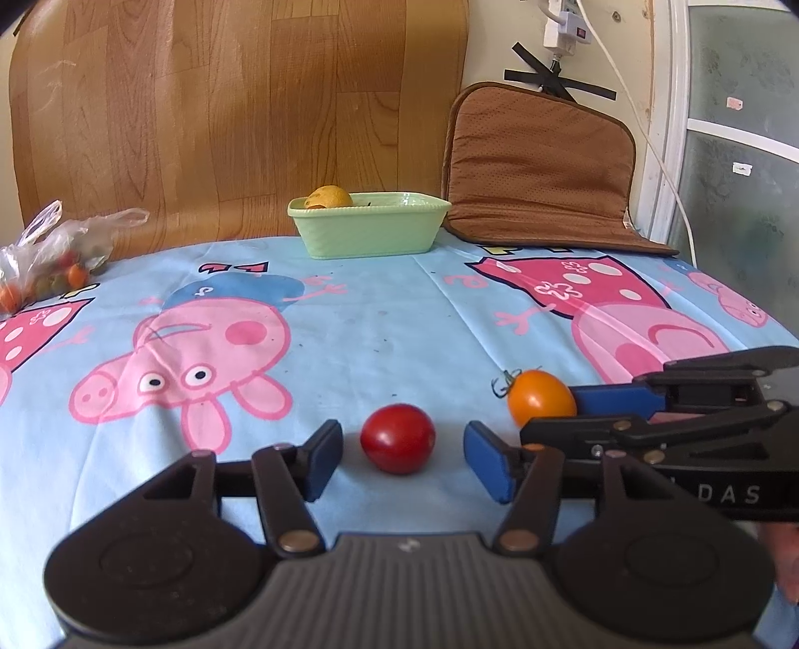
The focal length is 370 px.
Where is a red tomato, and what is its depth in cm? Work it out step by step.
Location: (398, 436)
Edges: (373, 463), (424, 413)
Apparent size = √((424 − 373)² + (463 − 413)²) = 71 px
Real size ≈ 2.8 cm
Depth = focal length × real size ÷ apparent size = 370 × 2.8 ÷ 71 = 14.6 cm
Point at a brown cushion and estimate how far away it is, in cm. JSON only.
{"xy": [537, 169], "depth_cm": 51.7}
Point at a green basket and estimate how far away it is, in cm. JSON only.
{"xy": [384, 224], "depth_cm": 35.0}
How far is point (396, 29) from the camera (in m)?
0.360
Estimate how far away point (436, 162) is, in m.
0.504
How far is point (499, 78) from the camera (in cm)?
44.6
